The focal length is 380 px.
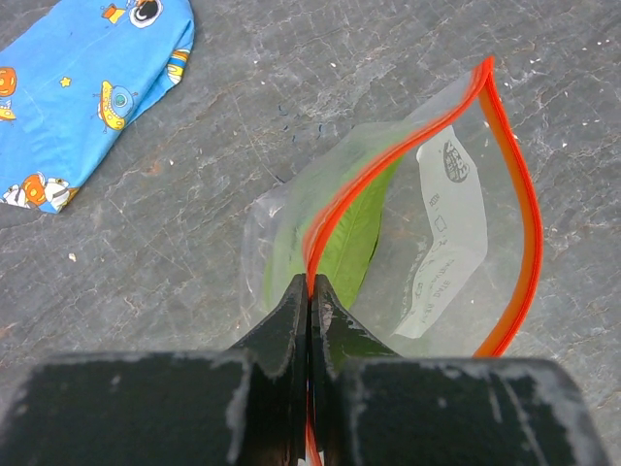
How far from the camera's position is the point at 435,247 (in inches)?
14.46

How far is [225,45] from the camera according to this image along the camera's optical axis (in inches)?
15.34

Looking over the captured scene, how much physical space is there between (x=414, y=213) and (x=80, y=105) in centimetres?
36.3

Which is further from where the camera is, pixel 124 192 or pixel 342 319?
pixel 124 192

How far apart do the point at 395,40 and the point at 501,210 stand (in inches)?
7.60

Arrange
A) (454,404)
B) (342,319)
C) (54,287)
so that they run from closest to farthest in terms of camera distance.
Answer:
(454,404) → (342,319) → (54,287)

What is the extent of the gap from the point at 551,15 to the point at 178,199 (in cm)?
40.0

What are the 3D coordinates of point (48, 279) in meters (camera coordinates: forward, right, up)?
(0.393, -0.281, -0.049)

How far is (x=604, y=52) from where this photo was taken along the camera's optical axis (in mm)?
343

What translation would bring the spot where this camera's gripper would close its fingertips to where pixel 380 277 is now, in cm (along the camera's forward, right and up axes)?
(21.2, 6.4, -2.3)

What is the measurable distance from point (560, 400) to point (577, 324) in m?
0.368

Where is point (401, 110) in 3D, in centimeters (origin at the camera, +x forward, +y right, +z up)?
(36.2, 8.1, 11.7)

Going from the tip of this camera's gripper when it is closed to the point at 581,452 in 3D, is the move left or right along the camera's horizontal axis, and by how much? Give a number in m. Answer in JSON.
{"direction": "right", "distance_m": 0.022}

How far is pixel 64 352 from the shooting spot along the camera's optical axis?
0.384m

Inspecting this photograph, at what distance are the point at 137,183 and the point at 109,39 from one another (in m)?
0.154

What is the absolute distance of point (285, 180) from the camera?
36.9 centimetres

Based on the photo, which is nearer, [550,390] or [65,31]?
[550,390]

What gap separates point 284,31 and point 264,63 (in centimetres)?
3.9

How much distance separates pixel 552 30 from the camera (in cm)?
35.1

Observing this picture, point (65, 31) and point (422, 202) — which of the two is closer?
point (422, 202)

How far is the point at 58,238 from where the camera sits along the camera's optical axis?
0.395 metres

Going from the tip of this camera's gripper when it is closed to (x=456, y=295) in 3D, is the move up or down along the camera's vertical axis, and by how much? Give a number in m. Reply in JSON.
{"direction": "down", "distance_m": 0.040}

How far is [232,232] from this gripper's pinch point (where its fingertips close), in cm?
23.7

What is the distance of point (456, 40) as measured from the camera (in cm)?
36.1

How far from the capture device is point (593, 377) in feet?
1.056

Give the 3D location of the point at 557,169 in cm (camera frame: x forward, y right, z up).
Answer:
(34.0, 21.8, 5.7)

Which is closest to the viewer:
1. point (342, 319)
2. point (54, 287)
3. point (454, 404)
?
point (454, 404)
